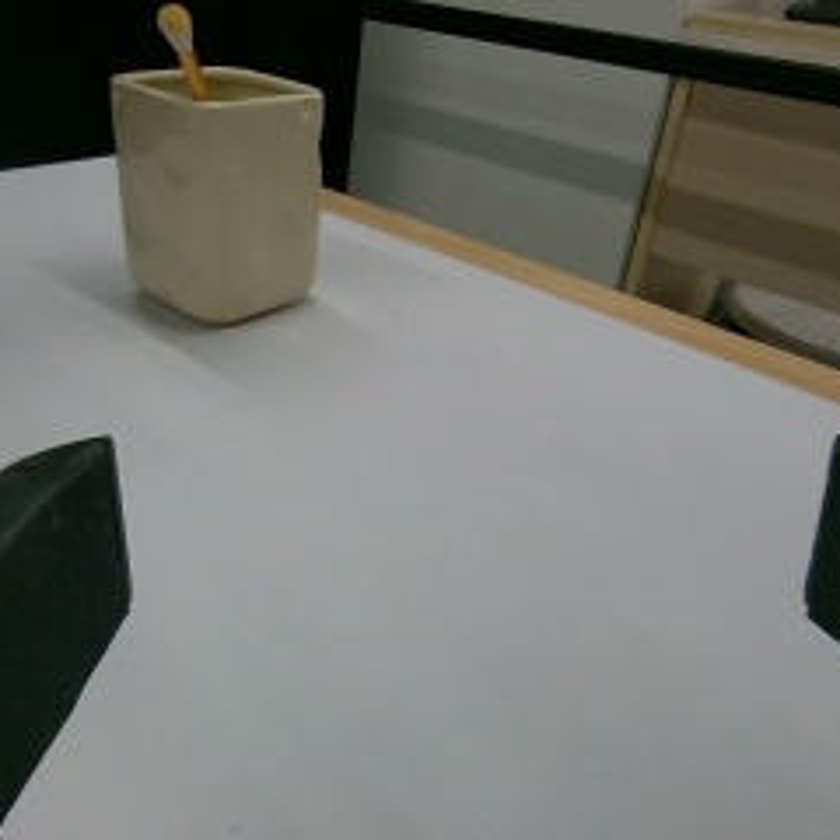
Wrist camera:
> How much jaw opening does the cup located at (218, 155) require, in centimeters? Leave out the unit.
9.7
